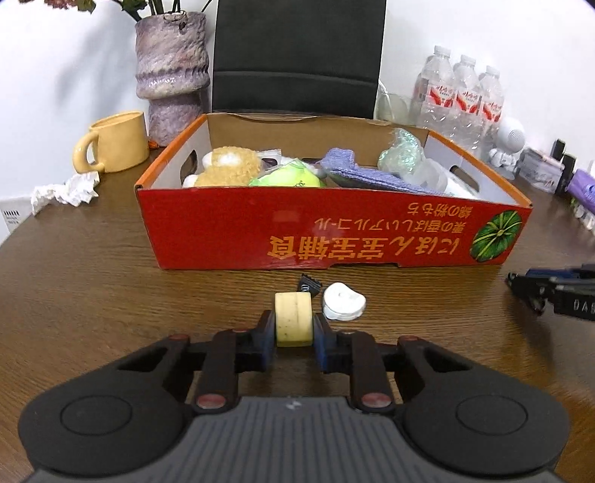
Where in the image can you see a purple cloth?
(368,174)

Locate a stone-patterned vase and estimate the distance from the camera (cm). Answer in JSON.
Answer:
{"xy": [171, 68], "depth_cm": 35.1}

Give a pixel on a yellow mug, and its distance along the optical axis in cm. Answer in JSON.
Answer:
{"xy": [117, 142], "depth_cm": 33.5}

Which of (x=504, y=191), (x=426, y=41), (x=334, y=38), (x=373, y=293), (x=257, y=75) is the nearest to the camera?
(x=373, y=293)

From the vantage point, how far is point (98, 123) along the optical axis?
35.2 cm

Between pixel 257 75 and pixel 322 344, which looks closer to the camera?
pixel 322 344

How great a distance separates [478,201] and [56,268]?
0.366m

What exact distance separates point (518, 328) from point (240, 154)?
0.942ft

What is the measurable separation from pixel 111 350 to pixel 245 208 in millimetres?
128

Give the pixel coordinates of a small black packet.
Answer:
[309, 286]

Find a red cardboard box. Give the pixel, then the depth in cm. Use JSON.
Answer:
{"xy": [334, 234], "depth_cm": 19.2}

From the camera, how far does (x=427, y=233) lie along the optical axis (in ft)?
0.654

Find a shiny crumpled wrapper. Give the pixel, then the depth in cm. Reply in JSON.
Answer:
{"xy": [402, 153], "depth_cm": 31.4}

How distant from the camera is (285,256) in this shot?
0.202 metres

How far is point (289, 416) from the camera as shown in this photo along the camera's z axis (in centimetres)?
5.3

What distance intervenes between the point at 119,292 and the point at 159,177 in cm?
9.3

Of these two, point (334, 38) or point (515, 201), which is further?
point (334, 38)

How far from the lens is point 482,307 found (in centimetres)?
19.1

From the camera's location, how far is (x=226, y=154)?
0.797ft

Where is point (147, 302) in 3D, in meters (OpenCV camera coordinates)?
(-0.107, 0.043, 0.178)

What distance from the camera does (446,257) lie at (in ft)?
0.720

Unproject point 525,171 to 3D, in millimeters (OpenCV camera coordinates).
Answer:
(561, -177, 510)

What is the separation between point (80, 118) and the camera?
49.1cm
